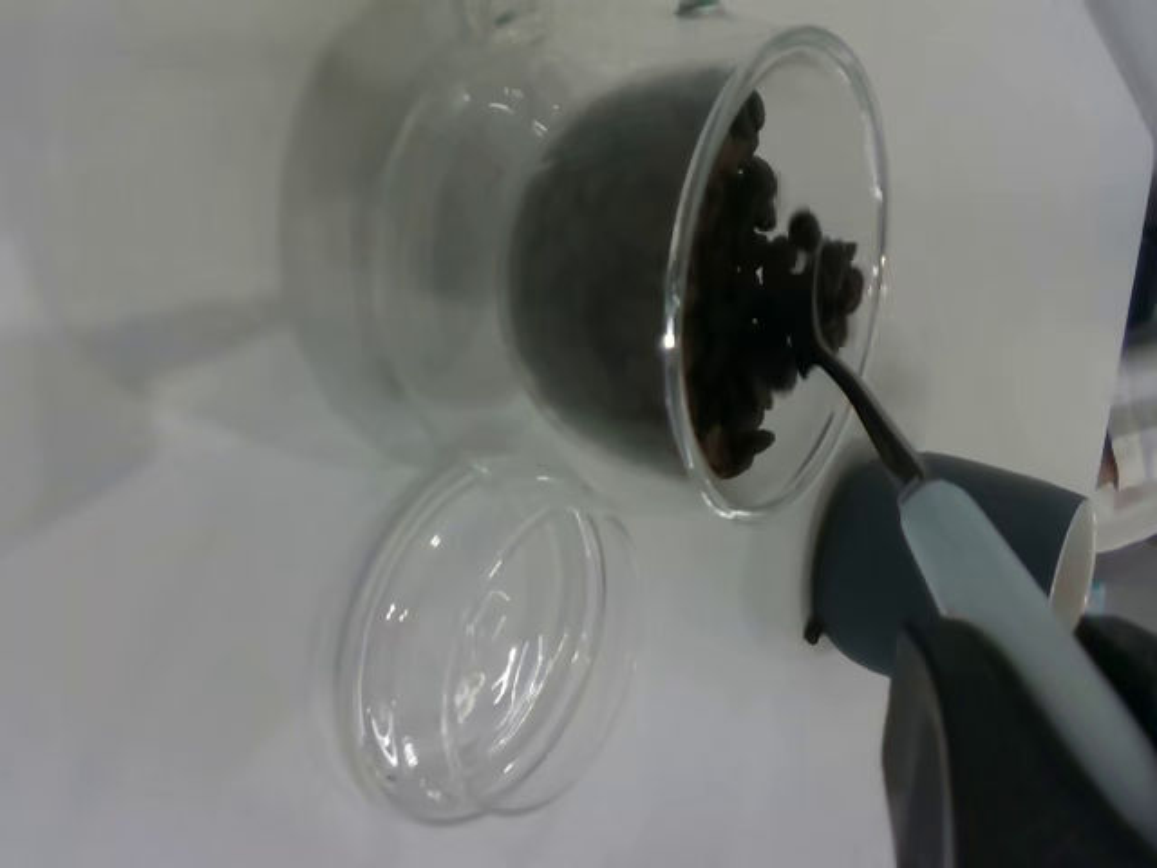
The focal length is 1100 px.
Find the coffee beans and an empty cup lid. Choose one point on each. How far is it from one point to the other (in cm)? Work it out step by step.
Coffee beans: at (742, 346), depth ≈ 20.5 cm
Empty cup lid: at (485, 637), depth ≈ 28.4 cm
Difference across the image ≈ 8.7 cm
Depth difference = 28.4 - 20.5 = 7.9 cm
Straight-line distance = √(difference across the image² + depth difference²) = √(8.7² + 7.9²) = 11.8 cm
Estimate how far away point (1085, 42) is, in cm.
69.5
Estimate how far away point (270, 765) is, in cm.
23.2
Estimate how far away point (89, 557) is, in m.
0.190
